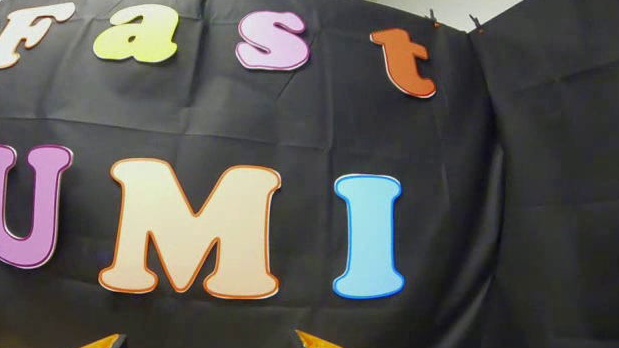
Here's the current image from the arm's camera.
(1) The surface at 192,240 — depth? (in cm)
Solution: Around 59.3 cm.
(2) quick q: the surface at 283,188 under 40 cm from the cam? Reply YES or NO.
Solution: NO
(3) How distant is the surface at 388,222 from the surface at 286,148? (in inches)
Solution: Close to 12.1 in.
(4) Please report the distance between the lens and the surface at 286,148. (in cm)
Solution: Roughly 73.0 cm from the viewpoint.
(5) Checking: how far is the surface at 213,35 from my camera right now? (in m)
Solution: The camera is 0.781 m from the surface at 213,35.
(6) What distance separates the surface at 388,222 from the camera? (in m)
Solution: Close to 0.736 m.
